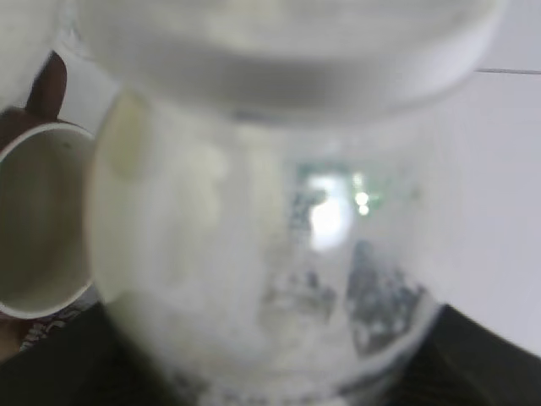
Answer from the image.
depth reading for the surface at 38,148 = 7.2 in
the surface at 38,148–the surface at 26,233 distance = 1.5 in
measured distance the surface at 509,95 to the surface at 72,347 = 13.6 in
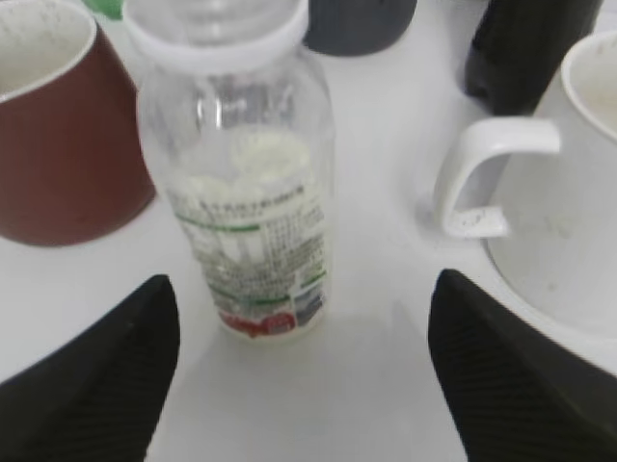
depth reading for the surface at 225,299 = 6.1 in
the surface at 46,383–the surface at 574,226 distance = 6.1 in
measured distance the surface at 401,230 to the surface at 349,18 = 5.6 in
